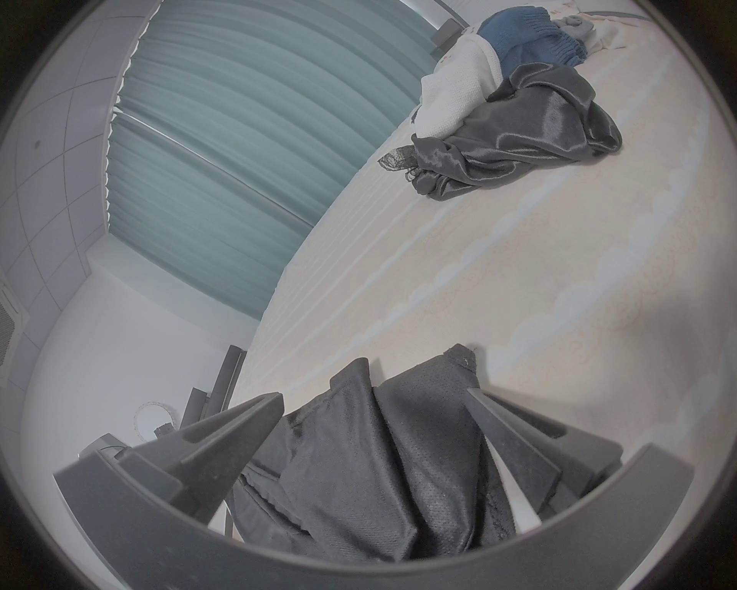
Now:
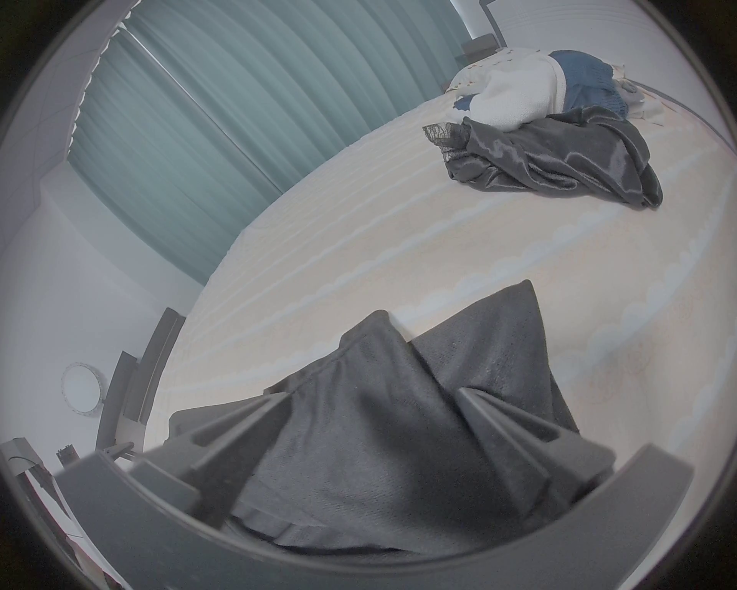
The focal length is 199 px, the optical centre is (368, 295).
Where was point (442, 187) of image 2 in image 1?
[413, 205]
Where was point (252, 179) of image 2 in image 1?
[285, 221]
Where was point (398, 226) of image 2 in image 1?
[380, 251]
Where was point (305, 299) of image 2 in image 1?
[323, 324]
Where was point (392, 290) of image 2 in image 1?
[371, 309]
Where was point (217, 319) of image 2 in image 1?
[270, 349]
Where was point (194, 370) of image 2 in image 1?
[254, 393]
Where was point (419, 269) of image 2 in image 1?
[388, 288]
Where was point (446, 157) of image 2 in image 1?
[408, 177]
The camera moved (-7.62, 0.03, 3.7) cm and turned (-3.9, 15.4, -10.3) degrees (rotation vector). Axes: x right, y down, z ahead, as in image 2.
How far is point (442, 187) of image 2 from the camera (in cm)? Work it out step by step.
Match in image 1: (413, 205)
Lens distortion: too large to triangulate
Estimated depth ≈ 21.9 cm
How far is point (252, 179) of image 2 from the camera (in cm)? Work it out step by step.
Match in image 1: (285, 221)
Lens distortion: too large to triangulate
Estimated depth ≈ 120.0 cm
